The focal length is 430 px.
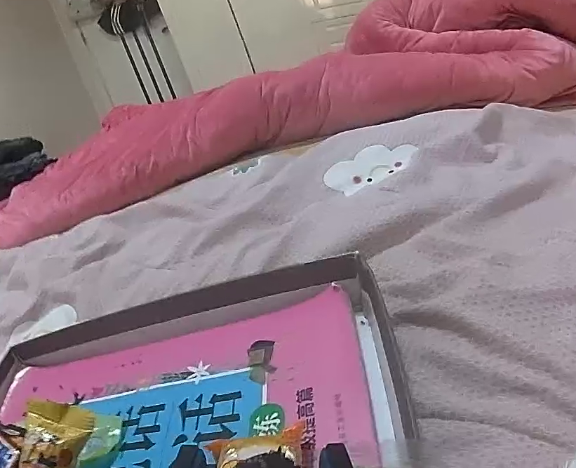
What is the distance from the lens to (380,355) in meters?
0.22

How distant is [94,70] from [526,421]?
142.88 inches

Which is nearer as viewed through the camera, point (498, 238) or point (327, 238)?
point (498, 238)

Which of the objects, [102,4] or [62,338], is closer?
[62,338]

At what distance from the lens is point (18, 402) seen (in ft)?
0.91

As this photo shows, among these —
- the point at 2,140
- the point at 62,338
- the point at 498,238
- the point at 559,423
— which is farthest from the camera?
the point at 2,140

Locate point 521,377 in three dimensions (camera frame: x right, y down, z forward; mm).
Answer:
(116, 63, 181)

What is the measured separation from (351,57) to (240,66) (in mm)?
1952

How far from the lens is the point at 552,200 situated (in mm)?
301

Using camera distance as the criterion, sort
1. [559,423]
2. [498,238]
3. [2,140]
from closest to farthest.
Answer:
[559,423]
[498,238]
[2,140]

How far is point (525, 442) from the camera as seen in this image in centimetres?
15.6

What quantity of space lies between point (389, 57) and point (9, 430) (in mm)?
723

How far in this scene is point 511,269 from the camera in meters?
0.23

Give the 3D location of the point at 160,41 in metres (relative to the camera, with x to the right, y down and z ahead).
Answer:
(-0.918, -1.520, 2.970)

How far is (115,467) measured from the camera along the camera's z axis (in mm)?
203

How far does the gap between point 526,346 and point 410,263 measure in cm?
10.6

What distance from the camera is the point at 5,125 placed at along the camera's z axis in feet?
7.13

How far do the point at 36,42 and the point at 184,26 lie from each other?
47.21 inches

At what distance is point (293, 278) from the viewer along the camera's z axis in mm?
285

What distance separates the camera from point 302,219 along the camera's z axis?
372mm

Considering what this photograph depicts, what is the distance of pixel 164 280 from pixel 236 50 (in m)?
2.37

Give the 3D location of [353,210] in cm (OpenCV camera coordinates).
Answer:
(5.4, -2.0, 35.5)

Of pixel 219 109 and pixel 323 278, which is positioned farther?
pixel 219 109
